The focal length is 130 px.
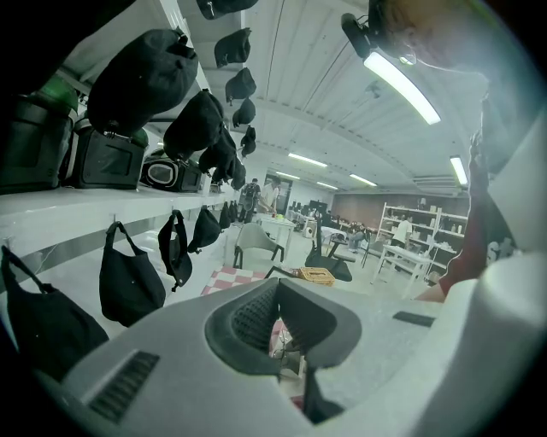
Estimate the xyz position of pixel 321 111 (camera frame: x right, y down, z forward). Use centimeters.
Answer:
(83.3, -186.7, 186.6)

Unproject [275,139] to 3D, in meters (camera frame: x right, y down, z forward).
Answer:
(0.014, -2.166, 3.364)

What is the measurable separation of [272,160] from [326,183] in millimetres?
2055

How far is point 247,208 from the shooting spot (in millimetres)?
4345

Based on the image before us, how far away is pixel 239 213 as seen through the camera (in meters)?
4.630

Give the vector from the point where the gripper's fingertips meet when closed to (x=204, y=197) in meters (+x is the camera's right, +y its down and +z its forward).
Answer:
(-0.370, -0.146, 0.503)

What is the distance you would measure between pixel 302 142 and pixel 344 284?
3.447 m

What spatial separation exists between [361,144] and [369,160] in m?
1.011

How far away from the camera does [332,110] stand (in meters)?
1.767

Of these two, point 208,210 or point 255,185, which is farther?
point 255,185

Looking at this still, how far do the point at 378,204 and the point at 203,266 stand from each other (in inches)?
201.31

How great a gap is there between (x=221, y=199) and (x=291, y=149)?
358.1 cm

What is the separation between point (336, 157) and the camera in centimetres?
347.9

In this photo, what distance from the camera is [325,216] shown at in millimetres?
4197

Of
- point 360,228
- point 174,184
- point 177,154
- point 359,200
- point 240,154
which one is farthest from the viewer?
point 359,200

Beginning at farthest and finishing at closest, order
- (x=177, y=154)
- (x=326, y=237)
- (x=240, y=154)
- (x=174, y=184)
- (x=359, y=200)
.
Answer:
(x=359, y=200)
(x=326, y=237)
(x=240, y=154)
(x=174, y=184)
(x=177, y=154)

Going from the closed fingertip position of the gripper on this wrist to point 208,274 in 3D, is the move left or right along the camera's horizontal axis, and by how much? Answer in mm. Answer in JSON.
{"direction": "left", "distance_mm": 353}

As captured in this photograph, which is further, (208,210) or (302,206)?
(302,206)

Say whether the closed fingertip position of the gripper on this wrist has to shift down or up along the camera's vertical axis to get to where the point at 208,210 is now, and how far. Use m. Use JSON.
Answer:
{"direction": "up", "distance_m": 0.079}

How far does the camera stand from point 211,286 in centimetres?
50.6

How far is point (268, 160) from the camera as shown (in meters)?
4.274

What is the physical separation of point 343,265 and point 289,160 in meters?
3.698

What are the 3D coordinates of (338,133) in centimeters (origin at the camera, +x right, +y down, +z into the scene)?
(125.6, -162.1, 214.8)

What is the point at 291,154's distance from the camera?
3267mm

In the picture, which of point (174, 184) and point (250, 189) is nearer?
point (174, 184)

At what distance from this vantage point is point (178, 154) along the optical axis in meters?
0.316

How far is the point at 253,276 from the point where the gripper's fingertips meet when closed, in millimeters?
642
